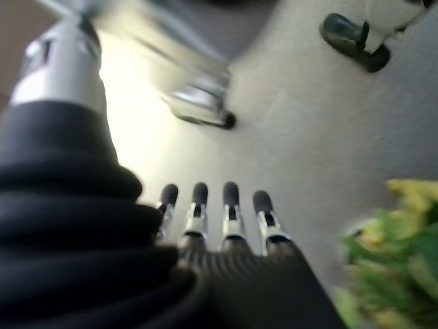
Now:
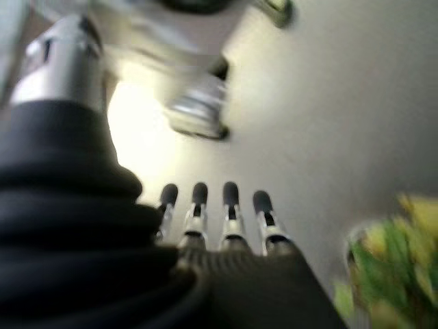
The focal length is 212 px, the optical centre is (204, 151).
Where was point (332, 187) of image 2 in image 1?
[321, 183]
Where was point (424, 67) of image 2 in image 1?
[410, 53]
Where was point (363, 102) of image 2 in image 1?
[347, 92]
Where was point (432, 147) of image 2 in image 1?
[427, 136]
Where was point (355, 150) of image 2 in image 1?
[343, 142]
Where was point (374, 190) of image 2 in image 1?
[368, 185]
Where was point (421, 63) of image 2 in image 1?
[406, 49]
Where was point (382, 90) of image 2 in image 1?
[367, 78]
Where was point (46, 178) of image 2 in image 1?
on the gripper
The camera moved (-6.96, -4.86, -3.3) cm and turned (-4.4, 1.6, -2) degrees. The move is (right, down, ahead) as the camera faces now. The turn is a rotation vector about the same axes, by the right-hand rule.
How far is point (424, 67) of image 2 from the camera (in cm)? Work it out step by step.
In image 1: (410, 53)
Lens distortion: too large to triangulate
Depth ~ 57.3 cm
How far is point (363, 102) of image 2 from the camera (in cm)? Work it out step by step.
In image 1: (347, 92)
Lens distortion: too large to triangulate
Depth ~ 58.0 cm
